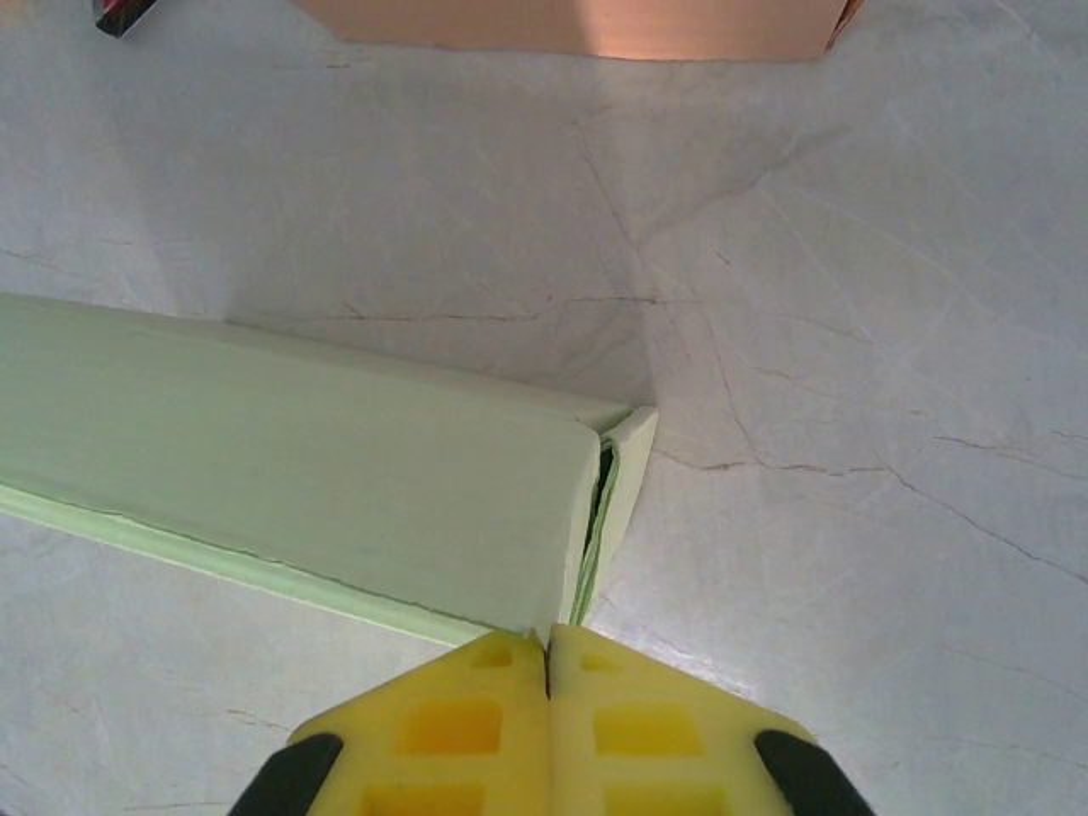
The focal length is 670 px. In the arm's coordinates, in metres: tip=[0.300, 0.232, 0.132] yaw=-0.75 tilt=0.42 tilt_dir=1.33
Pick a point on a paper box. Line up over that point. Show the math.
Paper box: at (633, 29)
Going straight down, the gripper lands at: (622, 497)
Offset right in the image: about 0.004 m
Offset up in the image: about 0.127 m
Image right, in the arm's axes = (cos(yaw), sin(yaw)) = (cos(-0.75), sin(-0.75)) = (0.732, -0.682)
Image up, in the arm's axes = (-sin(yaw), cos(yaw)) = (0.682, 0.732)
Move = offset right * image right + offset up * image up = 0.004 * (0.732, -0.682) + 0.127 * (0.682, 0.732) = (0.090, 0.090) m
New position = tip + move = (0.300, 0.232) + (0.090, 0.090) = (0.390, 0.322) m
Distance to move = sqrt(0.090^2 + 0.090^2) = 0.127 m
Lined up to begin with (within 0.02 m)? 0.127 >= 0.02, so no
